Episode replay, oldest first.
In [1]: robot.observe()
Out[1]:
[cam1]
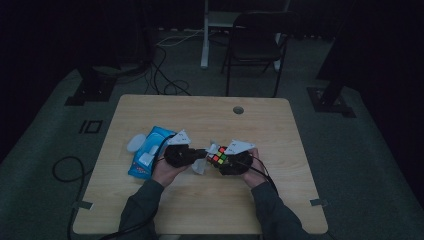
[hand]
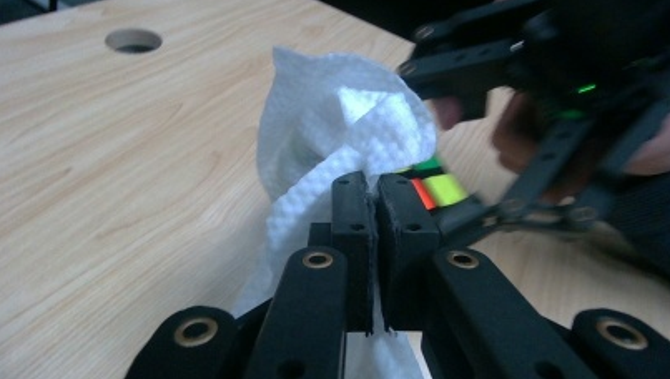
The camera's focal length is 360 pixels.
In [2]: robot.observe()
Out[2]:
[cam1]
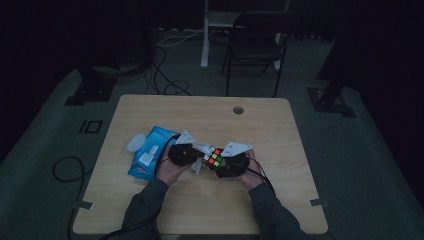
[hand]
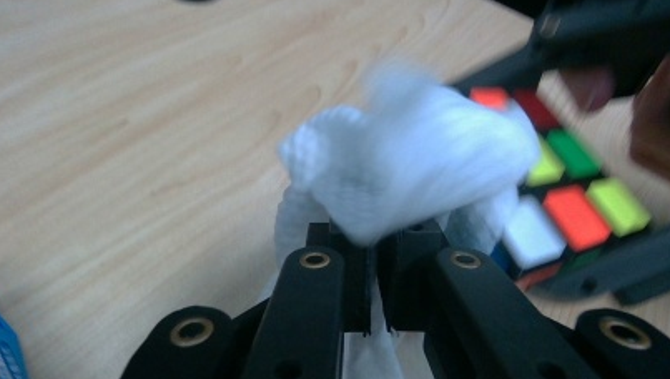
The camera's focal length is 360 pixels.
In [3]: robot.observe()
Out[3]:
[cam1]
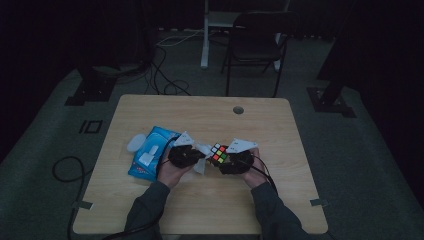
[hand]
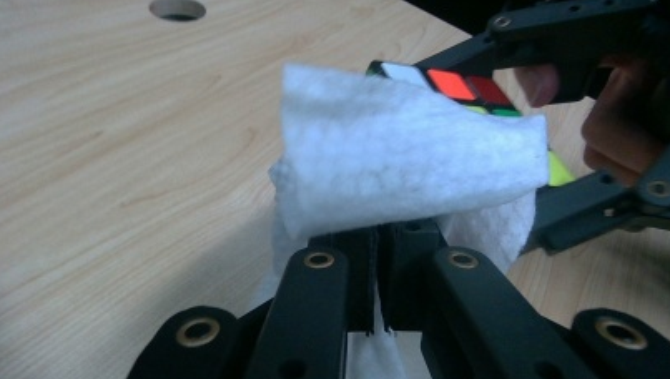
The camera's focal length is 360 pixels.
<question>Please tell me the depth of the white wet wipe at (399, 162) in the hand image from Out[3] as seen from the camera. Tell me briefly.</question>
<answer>Looks like 3.0 inches.</answer>
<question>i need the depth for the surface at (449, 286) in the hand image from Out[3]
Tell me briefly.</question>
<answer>2.5 inches from the camera.</answer>
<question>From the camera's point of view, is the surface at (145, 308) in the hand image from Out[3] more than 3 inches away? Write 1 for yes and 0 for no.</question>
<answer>1</answer>
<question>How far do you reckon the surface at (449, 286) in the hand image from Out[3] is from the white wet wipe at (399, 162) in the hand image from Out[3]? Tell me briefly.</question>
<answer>Around 1.1 inches.</answer>
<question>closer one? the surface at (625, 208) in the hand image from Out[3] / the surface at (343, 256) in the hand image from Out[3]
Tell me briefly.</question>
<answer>Closer: the surface at (343, 256) in the hand image from Out[3]</answer>
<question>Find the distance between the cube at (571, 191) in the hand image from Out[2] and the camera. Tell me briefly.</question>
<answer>3.7 inches, roughly.</answer>
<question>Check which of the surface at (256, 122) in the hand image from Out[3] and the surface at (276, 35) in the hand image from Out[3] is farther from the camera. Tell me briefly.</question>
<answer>The surface at (276, 35) in the hand image from Out[3] lies farther out.</answer>
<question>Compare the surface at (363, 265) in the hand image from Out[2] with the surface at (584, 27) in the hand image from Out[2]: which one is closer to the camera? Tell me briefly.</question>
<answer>the surface at (363, 265) in the hand image from Out[2]</answer>
